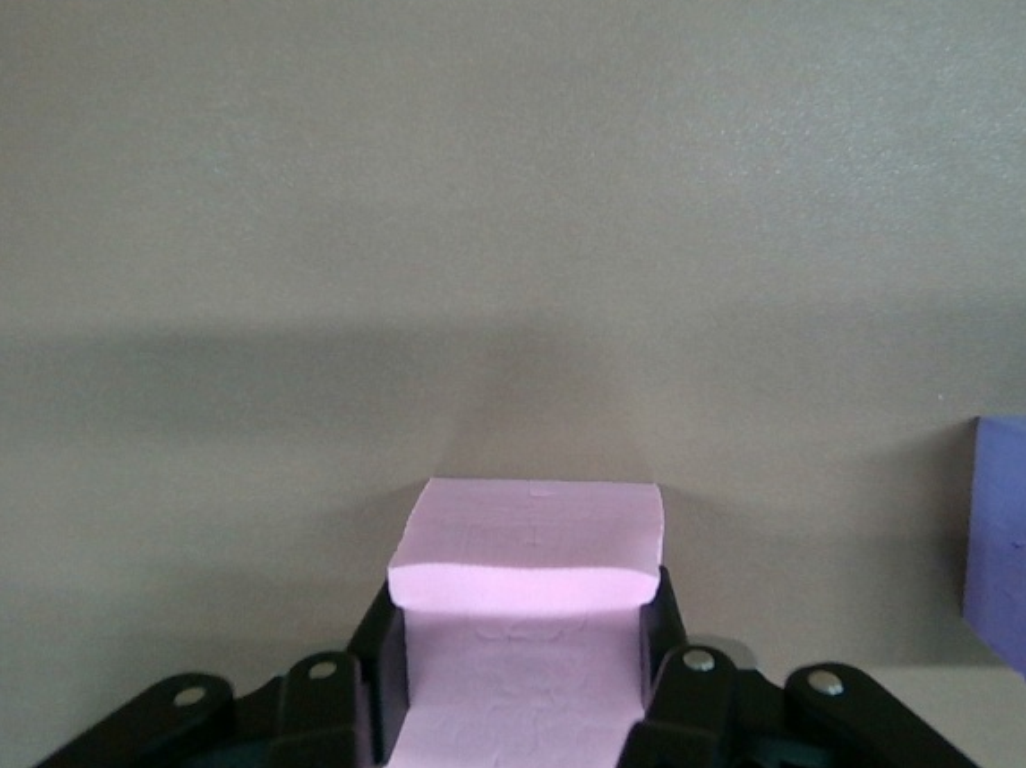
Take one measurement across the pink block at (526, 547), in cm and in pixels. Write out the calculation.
Real size ≈ 5.4 cm
Endpoints: (400, 544), (660, 552)
Size in the image = √((660 − 400)² + (552 − 544)²) = 260 px
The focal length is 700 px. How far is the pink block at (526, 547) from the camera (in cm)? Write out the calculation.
Distance from the camera = focal length × real size ÷ size in the image = 700 × 5.4 ÷ 260 = 14.5 cm
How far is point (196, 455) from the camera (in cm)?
19.2
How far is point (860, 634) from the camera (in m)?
0.19
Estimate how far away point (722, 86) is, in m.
0.17
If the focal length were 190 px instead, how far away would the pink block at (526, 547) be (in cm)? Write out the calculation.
Distance from the camera = focal length × real size ÷ size in the image = 190 × 5.4 ÷ 260 = 3.9 cm
